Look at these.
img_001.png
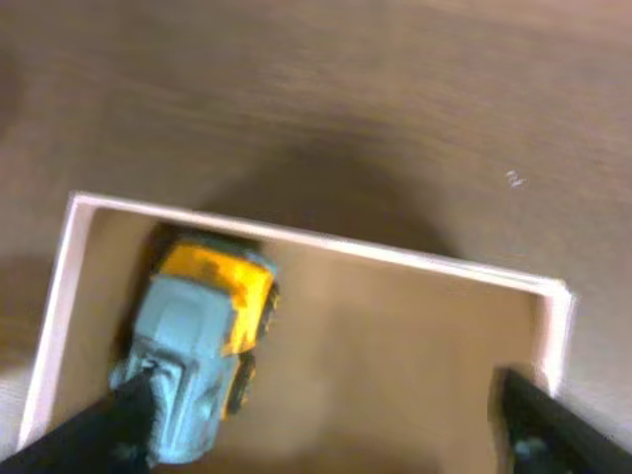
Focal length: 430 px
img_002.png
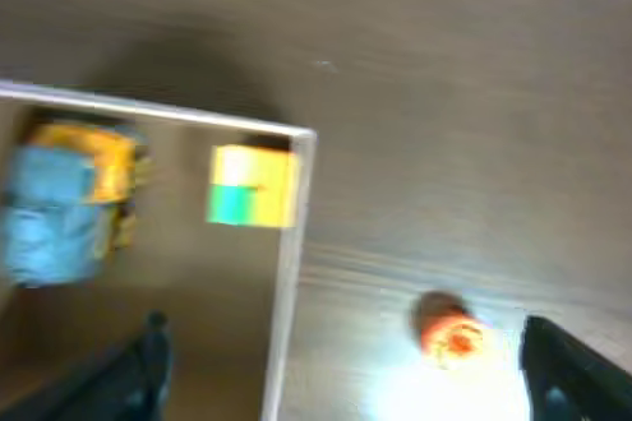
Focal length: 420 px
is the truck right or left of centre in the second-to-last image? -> left
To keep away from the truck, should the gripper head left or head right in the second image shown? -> right
